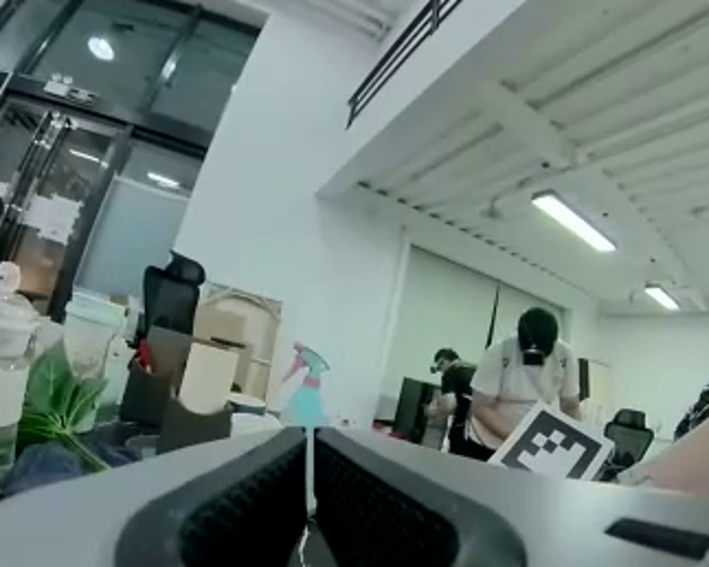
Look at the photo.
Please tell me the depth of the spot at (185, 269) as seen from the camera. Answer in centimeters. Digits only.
190.6
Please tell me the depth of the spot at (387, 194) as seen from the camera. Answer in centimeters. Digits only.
367.7
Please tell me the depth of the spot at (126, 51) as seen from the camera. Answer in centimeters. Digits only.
279.1
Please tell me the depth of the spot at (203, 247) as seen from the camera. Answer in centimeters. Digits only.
285.8
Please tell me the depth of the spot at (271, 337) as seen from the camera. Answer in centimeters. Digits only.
300.6
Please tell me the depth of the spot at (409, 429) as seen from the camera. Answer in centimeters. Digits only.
325.4
